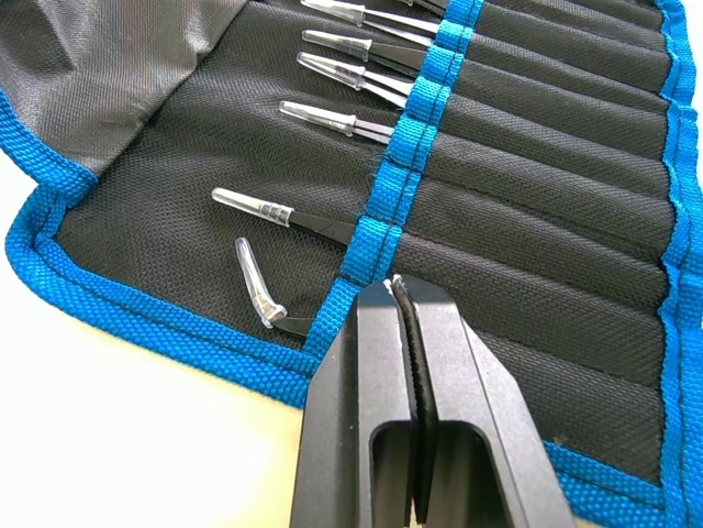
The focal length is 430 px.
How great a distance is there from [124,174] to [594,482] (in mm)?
141

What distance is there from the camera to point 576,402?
10.1 centimetres

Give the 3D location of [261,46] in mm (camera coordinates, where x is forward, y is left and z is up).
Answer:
(148, 31, 74)

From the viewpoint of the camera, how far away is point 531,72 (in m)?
0.156

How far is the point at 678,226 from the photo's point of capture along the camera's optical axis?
12.4 cm

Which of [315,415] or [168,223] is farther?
[168,223]

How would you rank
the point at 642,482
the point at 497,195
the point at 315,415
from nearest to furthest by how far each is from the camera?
the point at 315,415, the point at 642,482, the point at 497,195

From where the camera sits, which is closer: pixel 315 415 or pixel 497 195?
pixel 315 415

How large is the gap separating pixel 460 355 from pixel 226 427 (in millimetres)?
57

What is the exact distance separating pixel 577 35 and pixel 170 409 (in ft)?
0.628

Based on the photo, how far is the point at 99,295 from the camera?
0.104m

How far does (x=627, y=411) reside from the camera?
10.0 centimetres

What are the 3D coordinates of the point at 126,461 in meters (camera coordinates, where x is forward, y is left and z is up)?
(0.092, 0.049, -0.043)

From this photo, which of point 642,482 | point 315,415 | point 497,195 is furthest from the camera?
point 497,195

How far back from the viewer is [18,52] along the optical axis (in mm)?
115

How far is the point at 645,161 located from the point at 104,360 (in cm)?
16.9

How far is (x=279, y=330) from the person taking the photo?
0.348ft

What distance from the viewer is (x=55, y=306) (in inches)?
4.01

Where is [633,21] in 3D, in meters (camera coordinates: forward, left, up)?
(0.183, -0.120, 0.102)

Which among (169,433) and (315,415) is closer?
(315,415)

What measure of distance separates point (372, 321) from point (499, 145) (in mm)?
90

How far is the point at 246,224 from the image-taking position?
11.8cm

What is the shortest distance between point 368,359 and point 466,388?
0.015 m
